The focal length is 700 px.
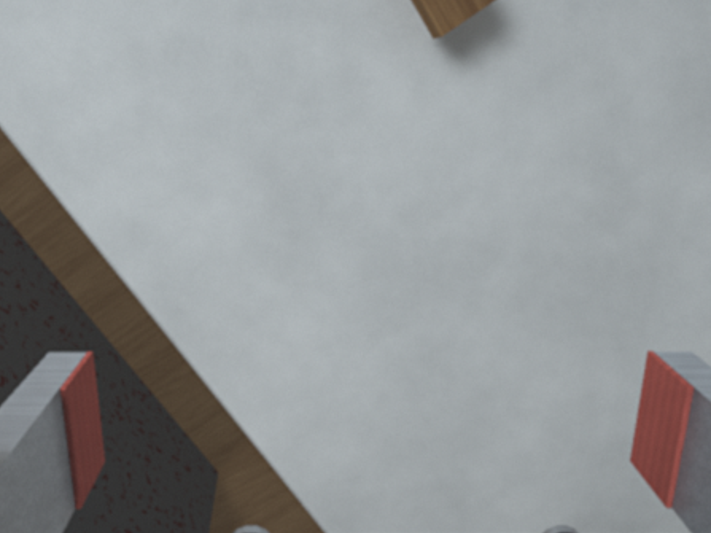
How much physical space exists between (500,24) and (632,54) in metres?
0.056

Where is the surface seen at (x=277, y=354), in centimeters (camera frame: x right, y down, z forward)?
(-3.5, 3.9, 31.2)

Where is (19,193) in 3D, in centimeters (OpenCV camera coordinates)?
(-47.9, -10.5, 97.5)

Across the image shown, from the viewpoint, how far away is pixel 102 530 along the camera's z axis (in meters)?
0.751

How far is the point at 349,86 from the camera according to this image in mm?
285

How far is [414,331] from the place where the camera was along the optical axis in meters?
0.316

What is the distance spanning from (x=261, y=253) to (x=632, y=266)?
0.539 feet

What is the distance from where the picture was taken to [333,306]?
0.309 metres

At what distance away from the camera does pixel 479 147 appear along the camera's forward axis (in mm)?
298

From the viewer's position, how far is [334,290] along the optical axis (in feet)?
1.008

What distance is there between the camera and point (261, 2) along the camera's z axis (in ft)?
0.897

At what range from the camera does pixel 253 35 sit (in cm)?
27.6

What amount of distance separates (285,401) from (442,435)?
77mm

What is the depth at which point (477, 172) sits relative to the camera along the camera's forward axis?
300 mm

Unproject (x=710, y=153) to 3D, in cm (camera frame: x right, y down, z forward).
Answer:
(15.0, -4.8, 30.9)
